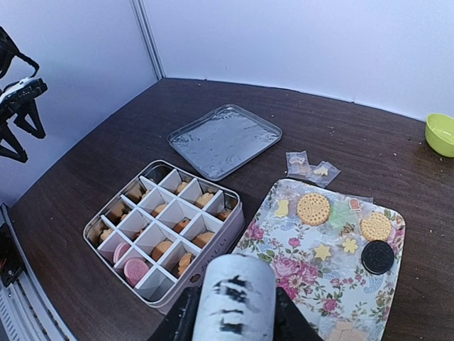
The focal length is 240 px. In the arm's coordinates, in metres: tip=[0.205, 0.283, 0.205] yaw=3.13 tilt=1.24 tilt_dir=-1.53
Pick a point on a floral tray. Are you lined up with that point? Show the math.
Floral tray: at (344, 301)
Going straight down, the gripper lands at: (234, 297)
Error right in the image ≈ 0.102 m
Error up in the image ≈ 0.033 m
Image right, in the arm's axes = (cos(yaw), sin(yaw)) = (cos(3.13), sin(3.13)) = (-1.000, 0.012)
Image up, in the arm's axes = (-sin(yaw), cos(yaw)) = (-0.012, -1.000)
Move = error right × image right + error up × image up = 0.102 × (-1.000, 0.012) + 0.033 × (-0.012, -1.000) = (-0.102, -0.032) m
Target = tip + move = (0.205, 0.283) + (-0.102, -0.032) = (0.103, 0.251) m
Length of the move = √((-0.102)² + (-0.032)²) = 0.107 m
Lined up (within 0.02 m)? 0.107 ≥ 0.02, so no
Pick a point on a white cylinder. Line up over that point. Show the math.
White cylinder: at (237, 305)
Going straight down, the gripper lands at: (234, 297)
Error right in the image ≈ 0.006 m
Error up in the image ≈ -0.013 m
Image right, in the arm's axes = (cos(yaw), sin(yaw)) = (cos(3.13), sin(3.13)) = (-1.000, 0.012)
Image up, in the arm's axes = (-sin(yaw), cos(yaw)) = (-0.012, -1.000)
Move = error right × image right + error up × image up = 0.006 × (-1.000, 0.012) + (-0.013) × (-0.012, -1.000) = (-0.006, 0.013) m
Target = tip + move = (0.205, 0.283) + (-0.006, 0.013) = (0.199, 0.296) m
Length of the move = √((-0.006)² + 0.013²) = 0.014 m
Already lined up (within 0.02 m)? 0.014 < 0.02, so yes
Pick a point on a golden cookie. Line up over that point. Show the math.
Golden cookie: at (314, 207)
Going straight down, the gripper lands at: (234, 297)
Error right in the image ≈ 0.087 m
Error up in the image ≈ 0.167 m
Image right, in the arm's axes = (cos(yaw), sin(yaw)) = (cos(3.13), sin(3.13)) = (-1.000, 0.012)
Image up, in the arm's axes = (-sin(yaw), cos(yaw)) = (-0.012, -1.000)
Move = error right × image right + error up × image up = 0.087 × (-1.000, 0.012) + 0.167 × (-0.012, -1.000) = (-0.089, -0.166) m
Target = tip + move = (0.205, 0.283) + (-0.089, -0.166) = (0.116, 0.117) m
Length of the move = √((-0.089)² + (-0.166)²) = 0.188 m
Already lined up (within 0.02 m)? 0.188 ≥ 0.02, so no
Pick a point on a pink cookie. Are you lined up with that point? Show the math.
Pink cookie: at (136, 268)
Going straight down, the gripper lands at: (234, 297)
Error right in the image ≈ -0.153 m
Error up in the image ≈ 0.085 m
Image right, in the arm's axes = (cos(yaw), sin(yaw)) = (cos(3.13), sin(3.13)) = (-1.000, 0.012)
Image up, in the arm's axes = (-sin(yaw), cos(yaw)) = (-0.012, -1.000)
Move = error right × image right + error up × image up = -0.153 × (-1.000, 0.012) + 0.085 × (-0.012, -1.000) = (0.152, -0.087) m
Target = tip + move = (0.205, 0.283) + (0.152, -0.087) = (0.357, 0.196) m
Length of the move = √(0.152² + (-0.087)²) = 0.175 m
Lined up (within 0.02 m)? 0.175 ≥ 0.02, so no
